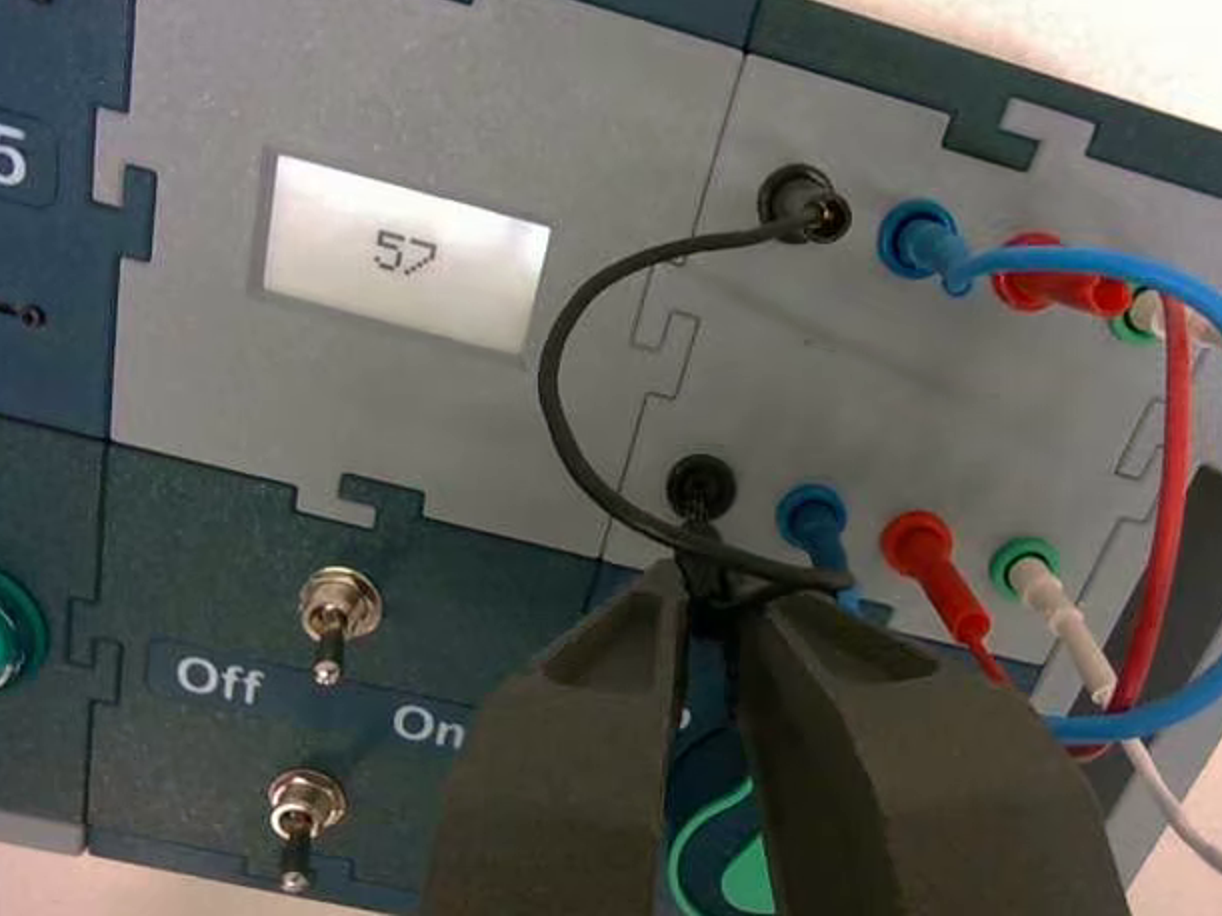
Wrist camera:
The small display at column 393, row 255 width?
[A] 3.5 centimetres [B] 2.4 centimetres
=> B
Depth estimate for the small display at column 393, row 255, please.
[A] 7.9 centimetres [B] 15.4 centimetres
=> B
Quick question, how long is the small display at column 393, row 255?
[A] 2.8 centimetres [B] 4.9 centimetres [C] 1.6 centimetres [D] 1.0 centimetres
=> B
